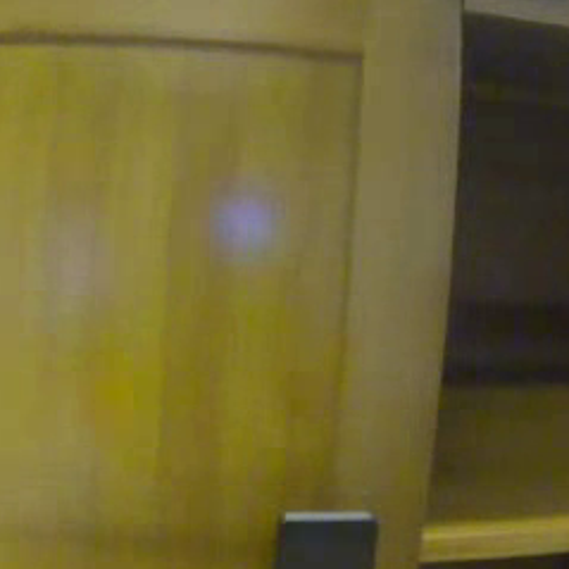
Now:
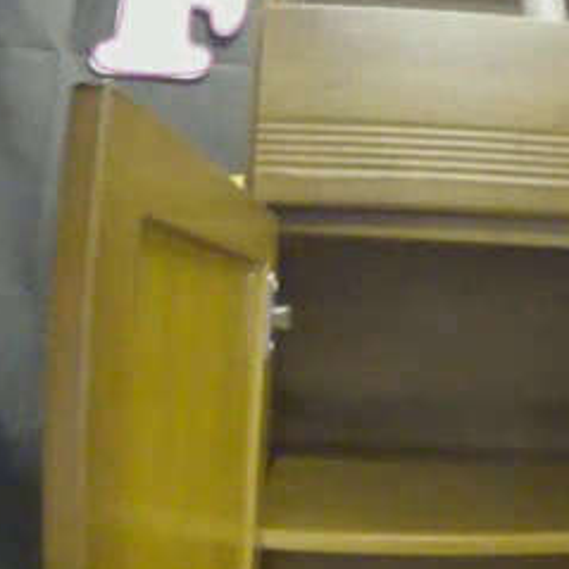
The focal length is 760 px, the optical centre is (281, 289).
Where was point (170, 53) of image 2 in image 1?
out of view
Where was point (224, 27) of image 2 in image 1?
out of view
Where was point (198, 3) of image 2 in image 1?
out of view
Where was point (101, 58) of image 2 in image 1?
out of view
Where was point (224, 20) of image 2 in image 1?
out of view
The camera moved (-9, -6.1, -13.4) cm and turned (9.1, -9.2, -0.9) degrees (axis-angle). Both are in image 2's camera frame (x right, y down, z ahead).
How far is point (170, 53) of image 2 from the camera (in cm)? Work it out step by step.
Match in image 1: out of view, so can't triangulate
Depth by eye ≈ 108.9 cm
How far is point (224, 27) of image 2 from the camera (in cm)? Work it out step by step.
Match in image 1: out of view, so can't triangulate
Depth by eye ≈ 110.0 cm
